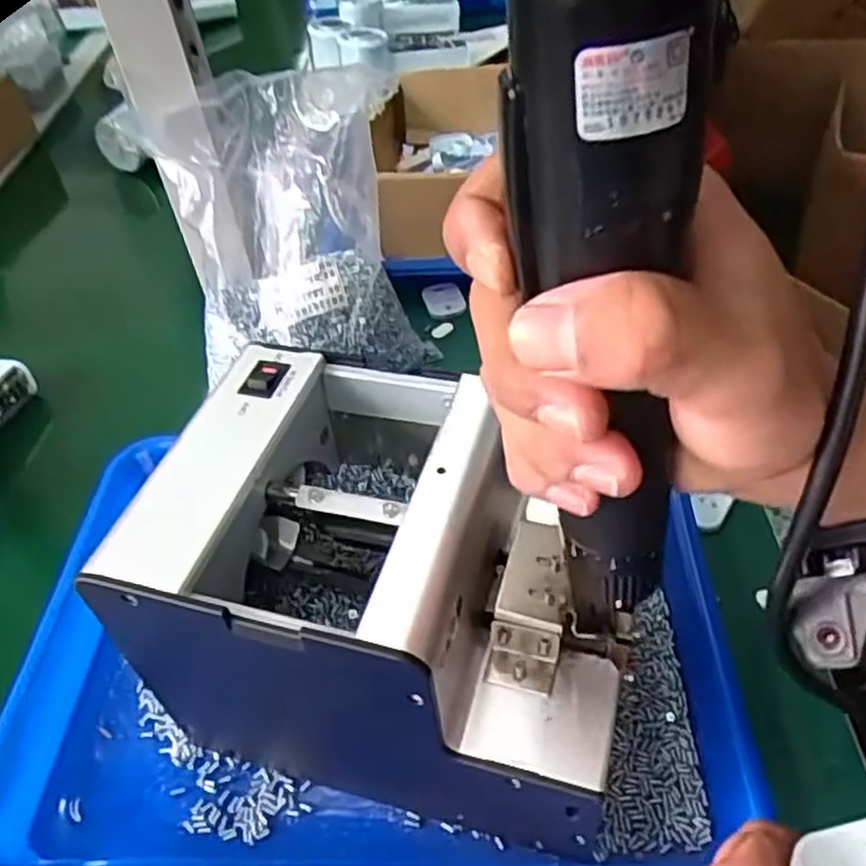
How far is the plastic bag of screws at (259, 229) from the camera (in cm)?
46.0
